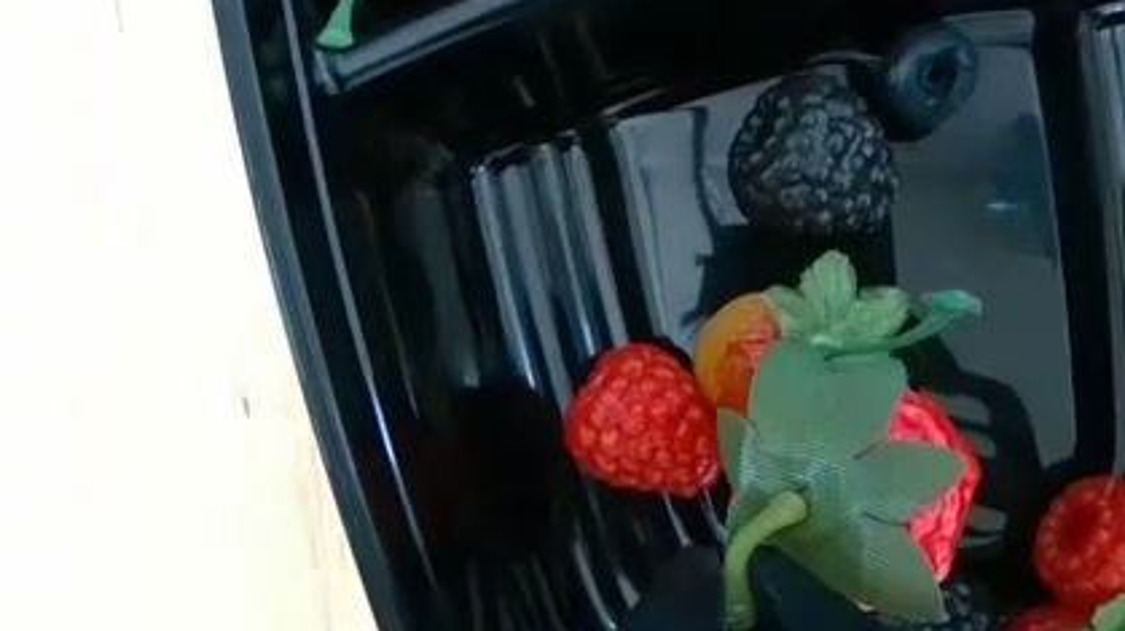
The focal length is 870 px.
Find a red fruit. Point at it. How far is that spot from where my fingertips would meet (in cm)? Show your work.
Where the fingertips would meet: pixel (719, 591), depth ~ 11.0 cm
Red fruit: pixel (640, 420), depth ~ 15.9 cm
Ahead = object depth - fingertip depth = 15.9 - 11.0 = 4.9 cm
Right of the fingertips ~ -1.0 cm
Down from the fingertips ~ -2.2 cm
Distance = sqrt(ahead**2 + right**2 + down**2) = sqrt(4.9**2 + (-1.0)**2 + (-2.2)**2) = 5.5 cm
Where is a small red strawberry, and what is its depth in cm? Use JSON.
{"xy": [919, 420], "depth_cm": 12.9}
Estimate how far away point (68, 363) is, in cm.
18.6
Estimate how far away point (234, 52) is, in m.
0.109
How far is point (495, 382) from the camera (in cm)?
15.3
